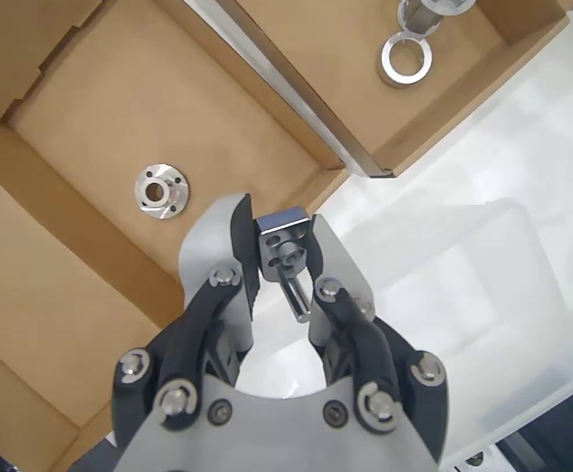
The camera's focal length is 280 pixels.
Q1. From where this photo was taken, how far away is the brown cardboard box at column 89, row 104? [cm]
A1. 27.3 centimeters

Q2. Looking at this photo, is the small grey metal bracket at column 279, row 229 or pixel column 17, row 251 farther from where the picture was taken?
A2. pixel column 17, row 251

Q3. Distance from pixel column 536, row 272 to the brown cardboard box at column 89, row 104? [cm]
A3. 54.2 centimeters

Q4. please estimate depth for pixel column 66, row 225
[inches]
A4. 9.2 inches

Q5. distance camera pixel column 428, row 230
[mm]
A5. 312 millimeters

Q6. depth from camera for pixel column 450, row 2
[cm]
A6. 22.5 centimeters

